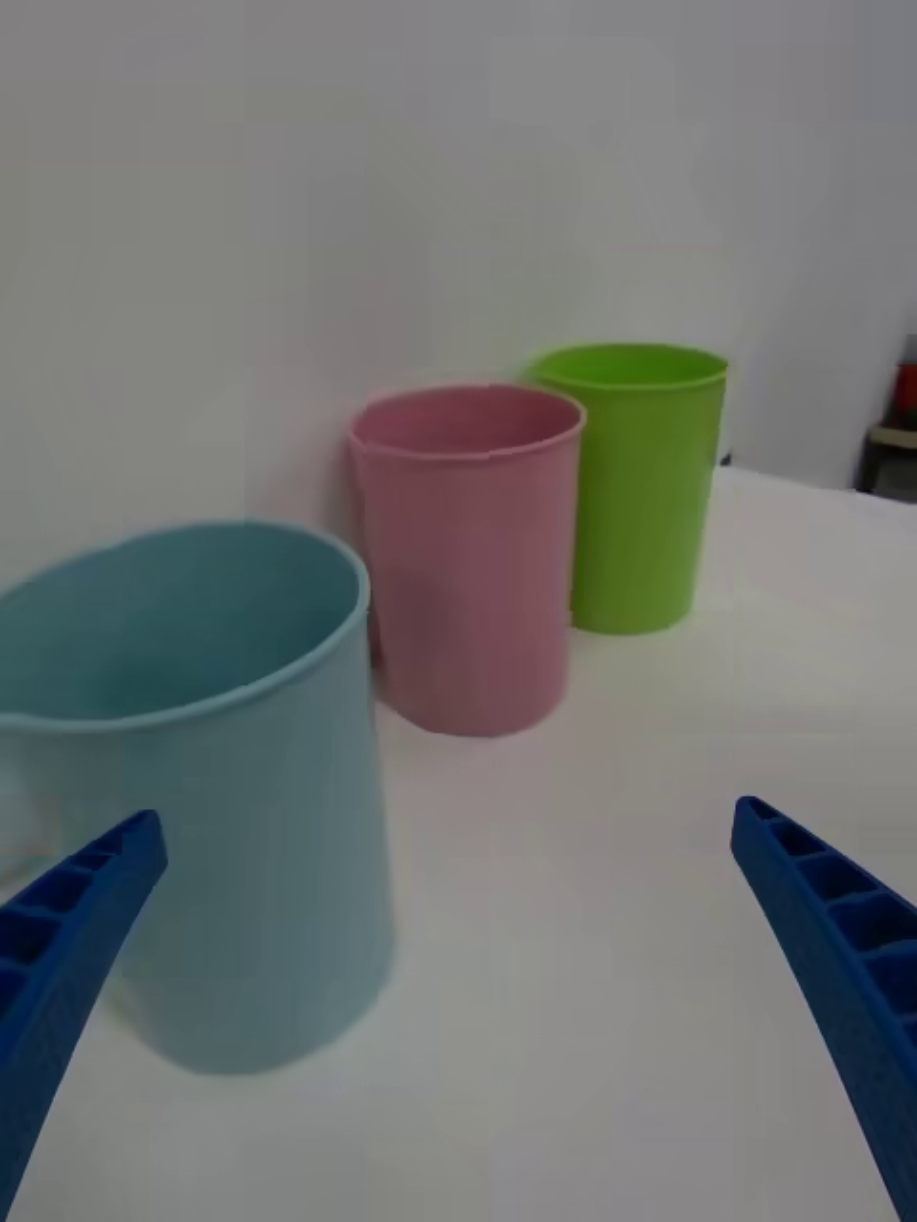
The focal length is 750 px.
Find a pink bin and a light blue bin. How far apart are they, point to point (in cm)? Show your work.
Pink bin: pixel (469, 575), depth: about 49.7 cm
Light blue bin: pixel (213, 783), depth: about 26.6 cm
Offset across the image: about 12.8 cm
Depth offset = 49.7 - 26.6 = 23.1 cm
Total distance = sqrt(offset across the image^2 + depth offset^2) = sqrt(12.8^2 + 23.1^2) = 26.4 cm
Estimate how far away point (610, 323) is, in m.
0.739
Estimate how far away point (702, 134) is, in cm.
74.3
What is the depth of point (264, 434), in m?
0.505
